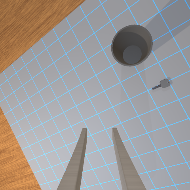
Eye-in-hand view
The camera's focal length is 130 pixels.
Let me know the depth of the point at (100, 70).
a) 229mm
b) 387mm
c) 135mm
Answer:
b)
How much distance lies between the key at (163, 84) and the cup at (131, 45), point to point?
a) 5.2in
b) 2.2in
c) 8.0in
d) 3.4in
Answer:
a)
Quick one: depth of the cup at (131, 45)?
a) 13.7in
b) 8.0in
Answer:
a)
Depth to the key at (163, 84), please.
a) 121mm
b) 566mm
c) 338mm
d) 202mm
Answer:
c)
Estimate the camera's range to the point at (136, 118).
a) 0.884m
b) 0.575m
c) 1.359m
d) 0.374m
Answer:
d)
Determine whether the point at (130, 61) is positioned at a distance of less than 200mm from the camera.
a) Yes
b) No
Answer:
b)
